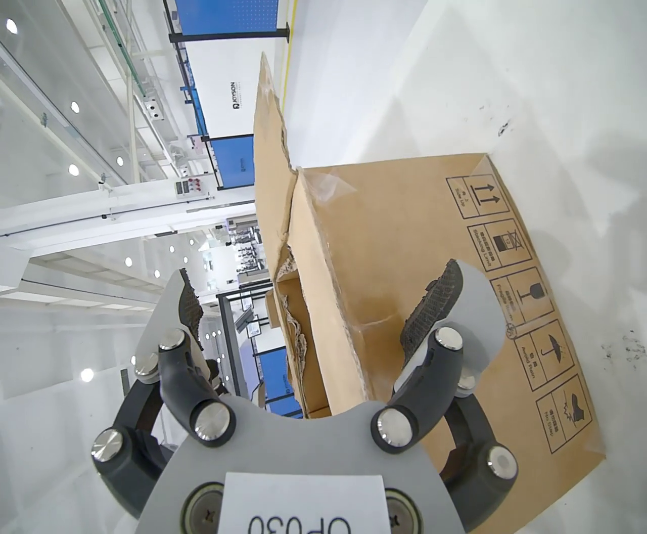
How far is the spot at pixel (235, 123) from me, looking through this camera? I need it in centimeters. Digits only.
336.4
How far into the scene is the spot at pixel (246, 29), counting from the camera? I need it in centimeters. Digits only.
225.9
Where along the depth axis is the spot at pixel (425, 484), counting from the camera? I need it in centimeters. Digits only.
4.7
Is the spot at pixel (467, 361) or is the spot at pixel (549, 166) the farther one from the camera?
spot at pixel (549, 166)
